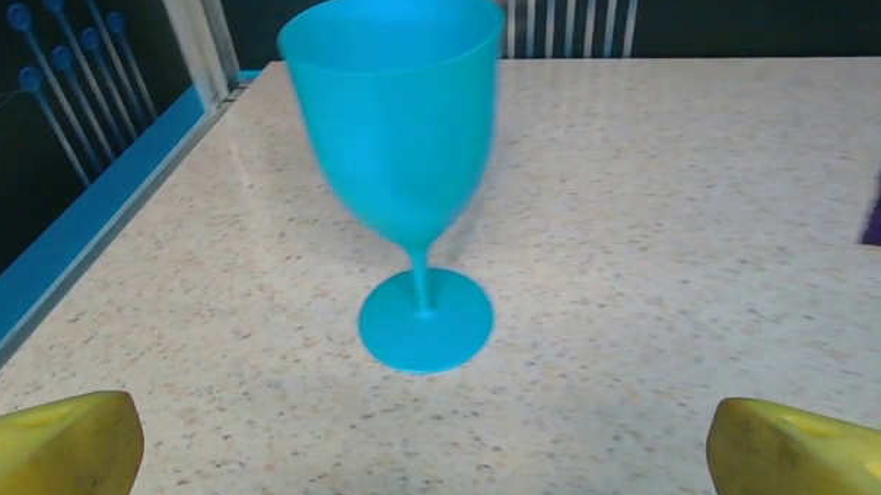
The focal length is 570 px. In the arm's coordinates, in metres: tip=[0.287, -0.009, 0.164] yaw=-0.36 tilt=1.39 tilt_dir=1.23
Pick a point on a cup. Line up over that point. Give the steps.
Cup: at (401, 148)
Going straight down, the gripper lands: below the image
Gap right in the image ≈ -0.009 m
Gap up in the image ≈ 0.118 m
Image right, in the arm's axes = (cos(yaw), sin(yaw)) = (cos(-0.36), sin(-0.36)) = (0.936, -0.352)
Image up, in the arm's axes = (-sin(yaw), cos(yaw)) = (0.352, 0.936)
Move = gap right * image right + gap up * image up = -0.009 * (0.936, -0.352) + 0.118 * (0.352, 0.936) = (0.033, 0.114) m
New position = tip + move = (0.287, -0.009) + (0.033, 0.114) = (0.320, 0.105) m
Distance to move = sqrt(0.033^2 + 0.114^2) = 0.119 m
Already lined up (within 0.02 m)? 0.119 >= 0.02, so no
